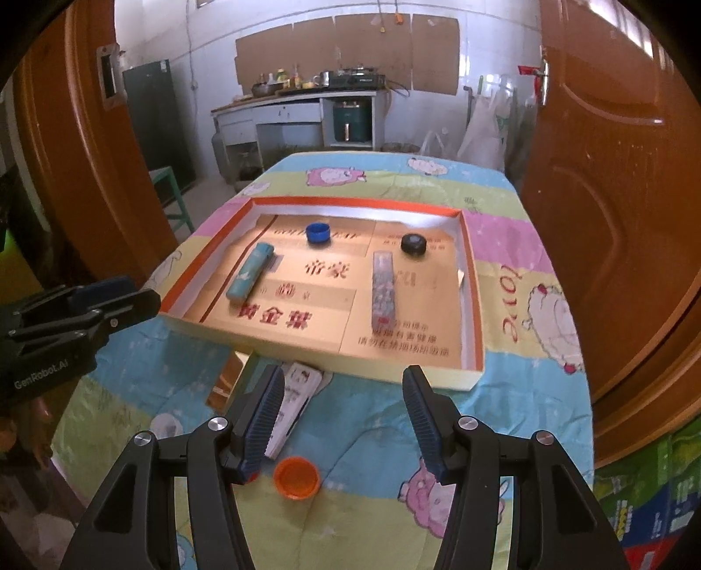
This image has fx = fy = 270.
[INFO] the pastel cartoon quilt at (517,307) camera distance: 10 inches
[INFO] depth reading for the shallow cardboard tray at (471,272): 10 inches
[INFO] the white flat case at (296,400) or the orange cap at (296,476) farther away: The white flat case
